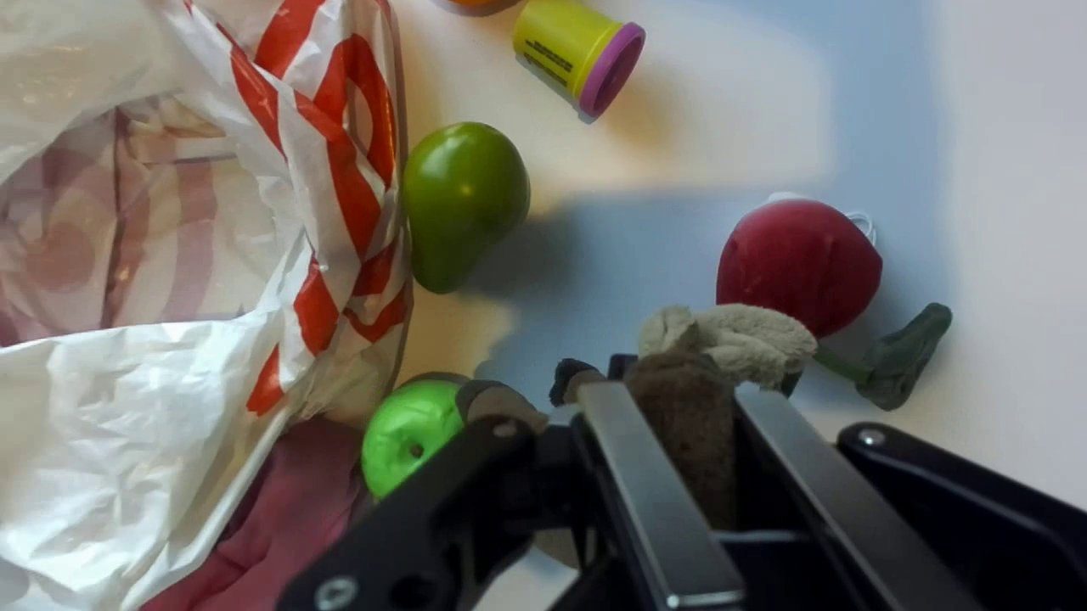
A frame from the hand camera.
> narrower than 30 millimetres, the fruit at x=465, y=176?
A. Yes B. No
B
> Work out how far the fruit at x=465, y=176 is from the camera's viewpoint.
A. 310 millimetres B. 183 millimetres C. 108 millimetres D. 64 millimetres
A
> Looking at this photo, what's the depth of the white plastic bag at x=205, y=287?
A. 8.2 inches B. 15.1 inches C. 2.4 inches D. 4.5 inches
B
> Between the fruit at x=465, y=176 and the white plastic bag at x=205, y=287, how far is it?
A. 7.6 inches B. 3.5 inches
A
